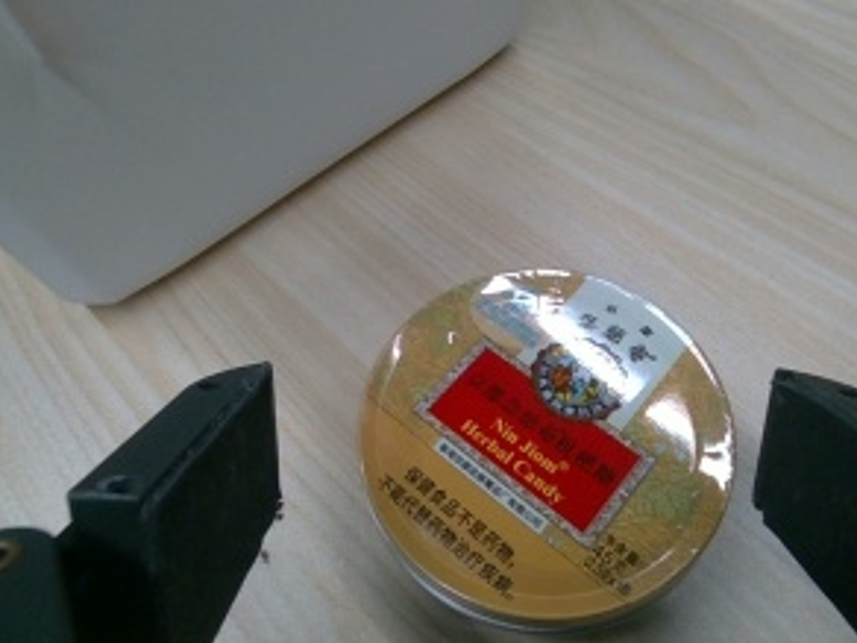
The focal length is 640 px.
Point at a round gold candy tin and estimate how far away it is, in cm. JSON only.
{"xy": [547, 418], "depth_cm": 11.6}
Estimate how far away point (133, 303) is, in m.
0.17
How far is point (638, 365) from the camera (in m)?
0.12
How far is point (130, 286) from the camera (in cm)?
15.5
